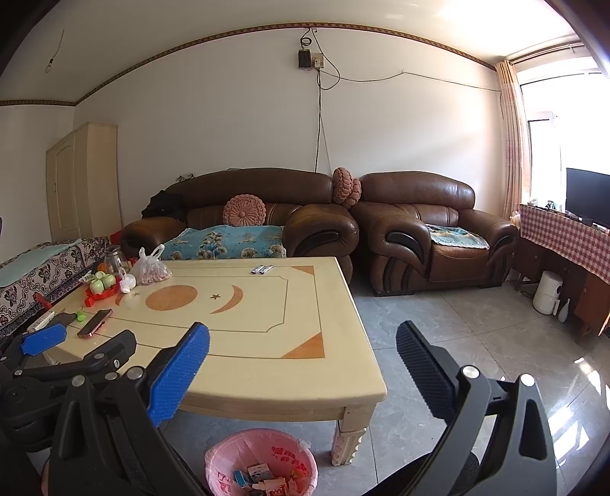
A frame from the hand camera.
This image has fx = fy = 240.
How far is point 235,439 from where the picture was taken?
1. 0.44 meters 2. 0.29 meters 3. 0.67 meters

1.

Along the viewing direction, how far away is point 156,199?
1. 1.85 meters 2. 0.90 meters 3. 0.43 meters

1.

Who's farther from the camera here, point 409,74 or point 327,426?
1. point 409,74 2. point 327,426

1.

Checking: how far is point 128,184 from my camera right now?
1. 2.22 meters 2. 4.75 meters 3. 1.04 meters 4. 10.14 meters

1.

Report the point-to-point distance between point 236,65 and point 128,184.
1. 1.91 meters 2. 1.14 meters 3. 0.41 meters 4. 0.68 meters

1.

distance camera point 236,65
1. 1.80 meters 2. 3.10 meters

1.

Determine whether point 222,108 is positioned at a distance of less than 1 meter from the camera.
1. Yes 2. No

2.

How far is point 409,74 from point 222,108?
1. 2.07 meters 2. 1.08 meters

1.

